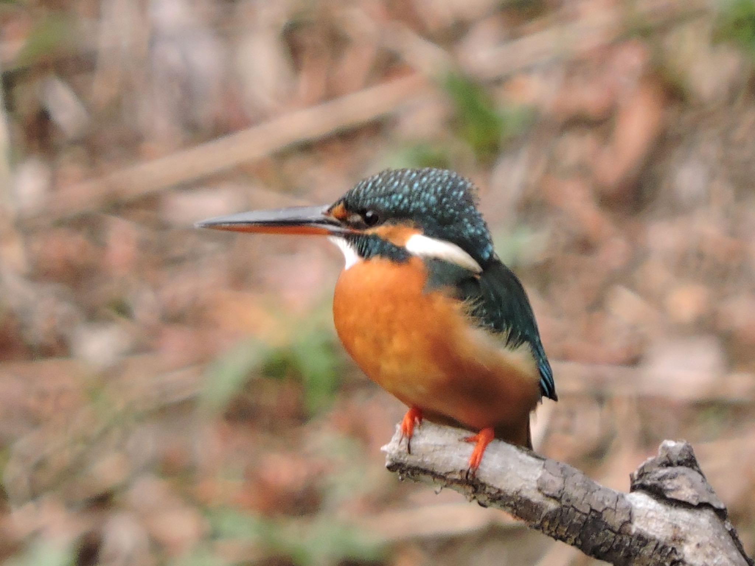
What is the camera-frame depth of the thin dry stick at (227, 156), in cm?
544.3
